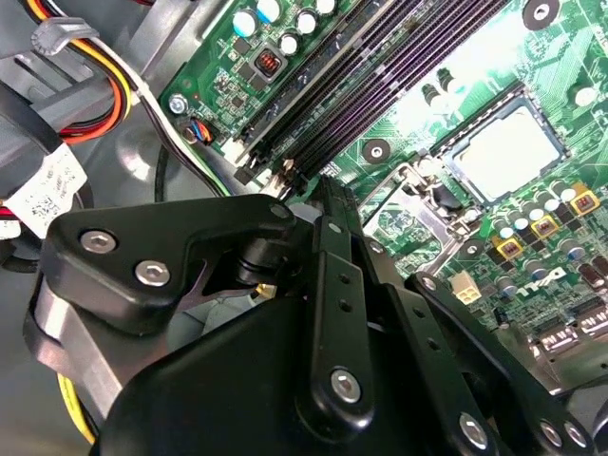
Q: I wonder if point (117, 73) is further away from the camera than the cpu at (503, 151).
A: Nope.
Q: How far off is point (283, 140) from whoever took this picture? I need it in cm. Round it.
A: 15 centimetres.
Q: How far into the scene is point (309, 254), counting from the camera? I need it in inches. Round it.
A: 4 inches.
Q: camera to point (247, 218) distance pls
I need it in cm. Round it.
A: 10 centimetres.
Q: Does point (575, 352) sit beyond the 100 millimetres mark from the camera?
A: Yep.
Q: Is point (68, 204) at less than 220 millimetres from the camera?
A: Yep.
